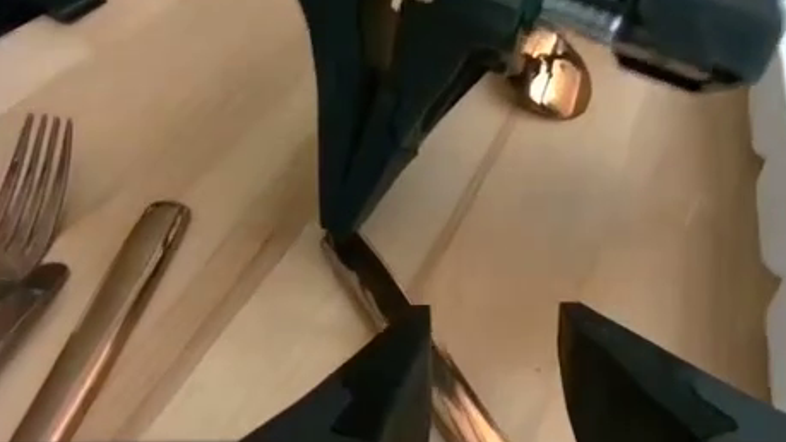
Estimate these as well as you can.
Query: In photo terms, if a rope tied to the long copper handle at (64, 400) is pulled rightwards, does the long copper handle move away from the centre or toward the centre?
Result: Toward the centre.
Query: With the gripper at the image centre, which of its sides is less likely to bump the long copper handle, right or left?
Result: Right.
